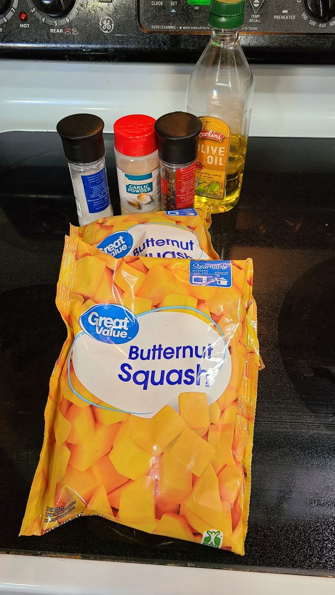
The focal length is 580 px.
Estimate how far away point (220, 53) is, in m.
0.639
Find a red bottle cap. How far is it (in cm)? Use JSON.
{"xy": [135, 135], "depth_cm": 60.3}
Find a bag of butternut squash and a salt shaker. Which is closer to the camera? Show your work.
Bag of butternut squash: pixel (152, 397), depth ~ 50.4 cm
Salt shaker: pixel (86, 164), depth ~ 62.4 cm
Compare the depths: 50.4 < 62.4
Closer to the camera: bag of butternut squash
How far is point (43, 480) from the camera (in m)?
0.492
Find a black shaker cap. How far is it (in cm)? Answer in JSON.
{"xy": [178, 137], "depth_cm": 59.4}
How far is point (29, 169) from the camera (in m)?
0.750
